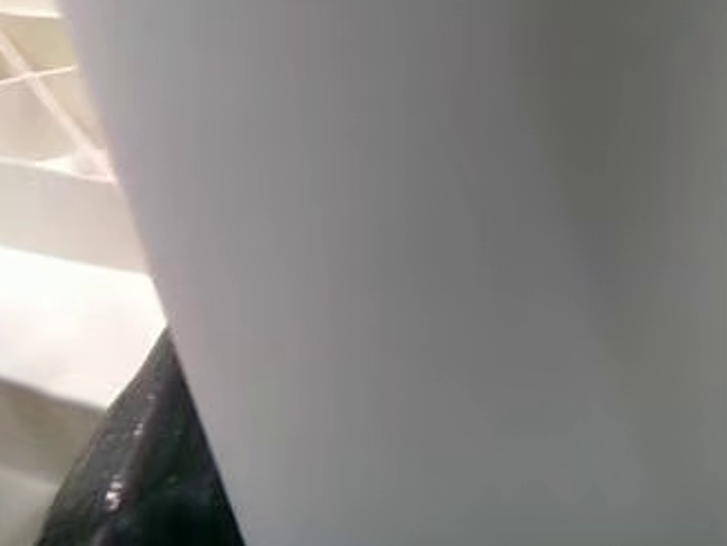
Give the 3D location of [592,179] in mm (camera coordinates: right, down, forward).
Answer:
(13, -5, 51)

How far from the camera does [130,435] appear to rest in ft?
0.21

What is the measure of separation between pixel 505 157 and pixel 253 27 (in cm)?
1.5

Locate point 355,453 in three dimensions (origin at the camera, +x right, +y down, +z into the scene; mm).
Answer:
(0, 10, 55)

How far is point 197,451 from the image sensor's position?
63mm

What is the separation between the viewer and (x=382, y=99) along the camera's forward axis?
0.156 ft

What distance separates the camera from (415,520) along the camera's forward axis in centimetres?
5.6

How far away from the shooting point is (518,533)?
55 millimetres

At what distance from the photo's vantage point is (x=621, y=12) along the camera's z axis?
4.6cm

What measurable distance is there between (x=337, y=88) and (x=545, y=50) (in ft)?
0.04

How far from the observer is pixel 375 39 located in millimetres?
46

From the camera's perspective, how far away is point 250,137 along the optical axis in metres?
0.05

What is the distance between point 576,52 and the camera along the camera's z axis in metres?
0.05

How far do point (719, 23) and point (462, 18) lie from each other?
0.047 feet

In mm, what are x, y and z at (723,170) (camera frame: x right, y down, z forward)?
(21, -6, 51)
